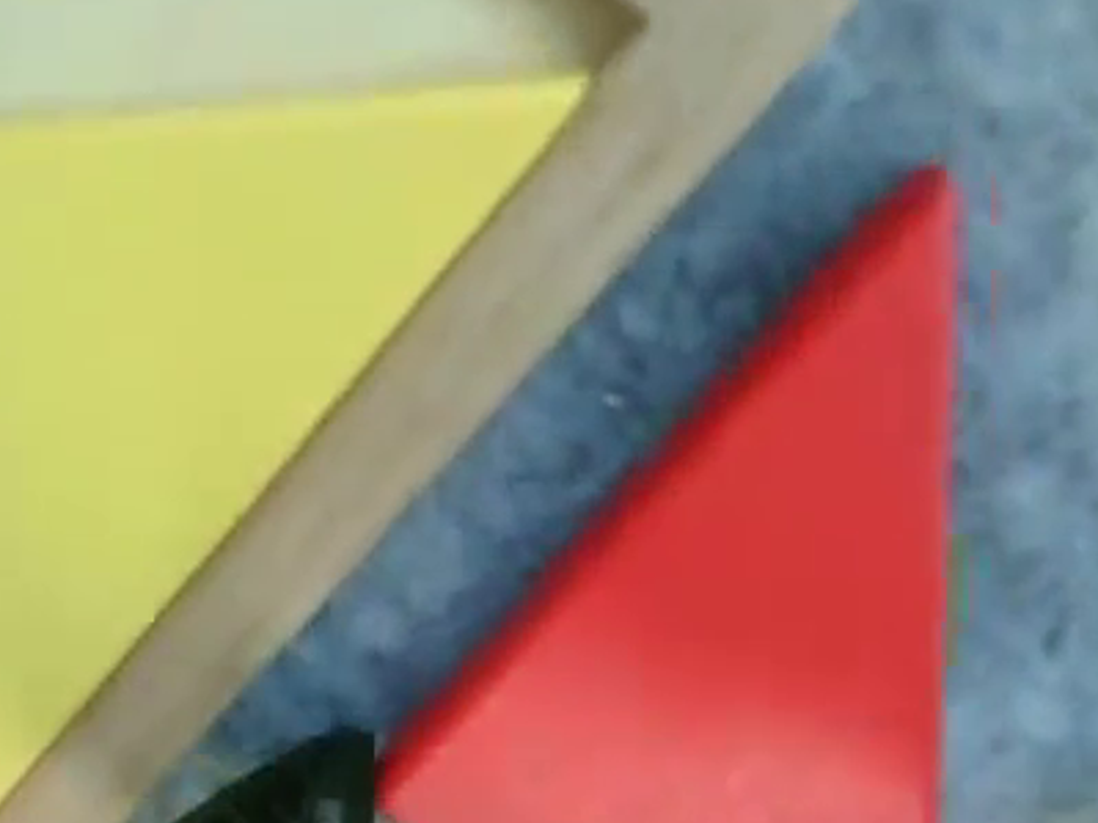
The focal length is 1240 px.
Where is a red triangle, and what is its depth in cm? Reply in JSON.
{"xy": [683, 755], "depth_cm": 10.6}
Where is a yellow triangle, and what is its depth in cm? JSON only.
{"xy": [6, 367], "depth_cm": 9.2}
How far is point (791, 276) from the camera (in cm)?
9.8
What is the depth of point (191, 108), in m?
0.09
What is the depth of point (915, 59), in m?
0.09
